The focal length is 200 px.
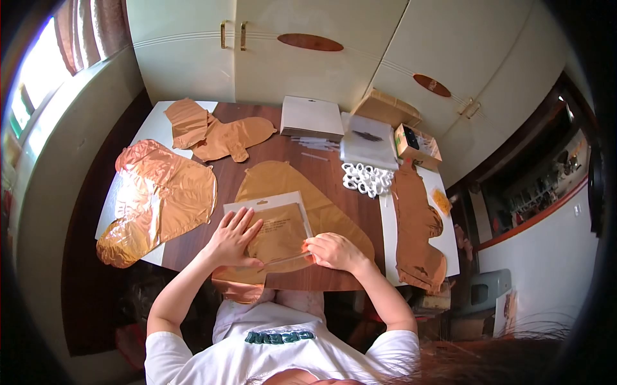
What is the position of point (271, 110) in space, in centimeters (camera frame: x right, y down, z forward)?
(-11.3, -26.4, 64.7)

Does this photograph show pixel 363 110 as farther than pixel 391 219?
Yes

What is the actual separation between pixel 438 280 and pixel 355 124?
62.4cm

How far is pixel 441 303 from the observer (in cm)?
58.2

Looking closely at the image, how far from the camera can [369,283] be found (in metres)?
0.372

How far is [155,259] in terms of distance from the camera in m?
0.346

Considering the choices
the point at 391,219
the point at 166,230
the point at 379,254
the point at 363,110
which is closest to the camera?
the point at 166,230

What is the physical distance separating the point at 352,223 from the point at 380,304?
223 millimetres

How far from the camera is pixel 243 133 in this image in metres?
0.569

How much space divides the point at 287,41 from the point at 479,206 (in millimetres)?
2931

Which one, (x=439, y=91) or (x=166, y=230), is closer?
(x=166, y=230)

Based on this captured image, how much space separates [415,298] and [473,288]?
1.393m

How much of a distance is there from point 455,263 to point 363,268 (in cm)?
43.9

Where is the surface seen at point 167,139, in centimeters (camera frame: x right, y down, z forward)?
(-44.3, -15.2, 51.8)

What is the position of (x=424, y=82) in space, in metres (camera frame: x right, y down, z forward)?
(0.429, -0.371, 0.534)

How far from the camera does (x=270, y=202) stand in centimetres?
48.4

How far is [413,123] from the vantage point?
2.090 ft

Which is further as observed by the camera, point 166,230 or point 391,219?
point 391,219

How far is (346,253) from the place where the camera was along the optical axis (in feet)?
1.296

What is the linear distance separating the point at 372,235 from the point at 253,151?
1.333 feet

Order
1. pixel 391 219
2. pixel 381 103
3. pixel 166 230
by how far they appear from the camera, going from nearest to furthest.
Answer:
pixel 166 230, pixel 391 219, pixel 381 103

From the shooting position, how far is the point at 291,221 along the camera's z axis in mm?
468

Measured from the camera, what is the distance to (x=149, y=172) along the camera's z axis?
446 mm
